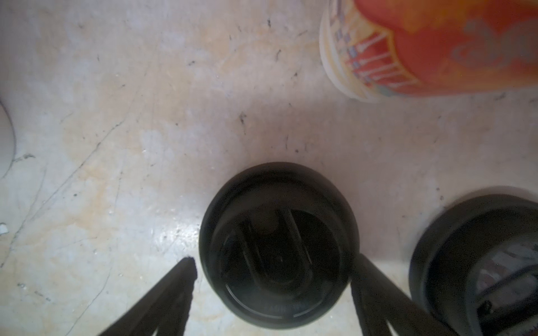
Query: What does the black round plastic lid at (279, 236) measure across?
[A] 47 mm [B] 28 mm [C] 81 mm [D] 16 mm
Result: C
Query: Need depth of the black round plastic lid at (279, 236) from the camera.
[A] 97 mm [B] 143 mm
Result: A
